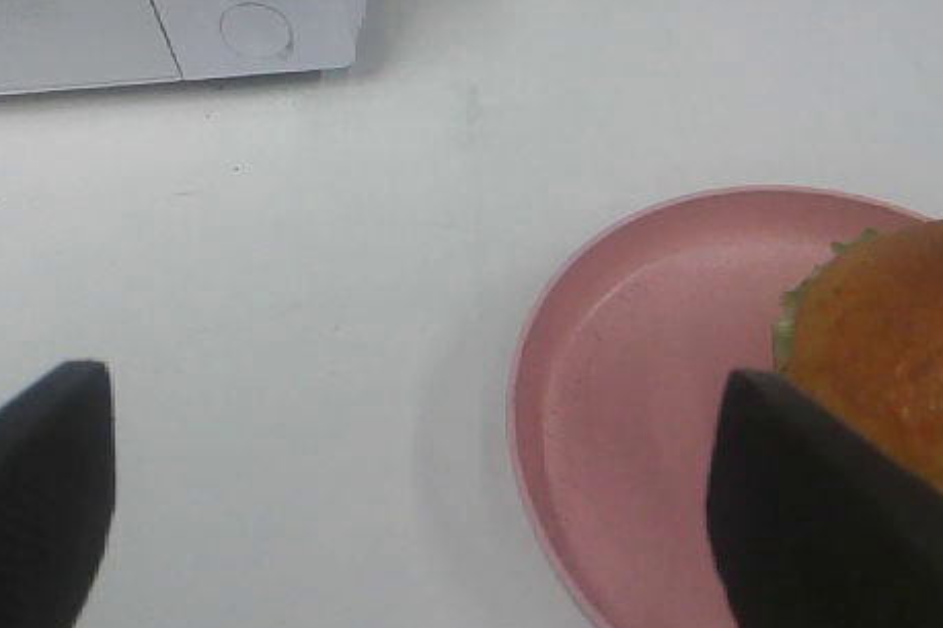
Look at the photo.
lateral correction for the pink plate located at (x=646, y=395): Right
